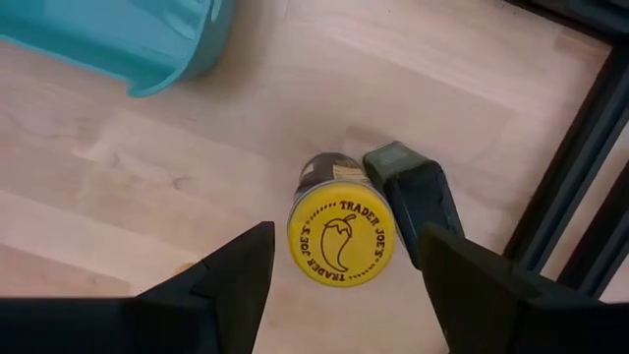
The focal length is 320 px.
> Does the yellow lid lie closer than 40mm to the tips of the claw?
yes
> What's the camera depth reading for the dark jar, in millimeters? A rough figure will do.
164
> Is the dark jar right of the gripper or left of it?
right
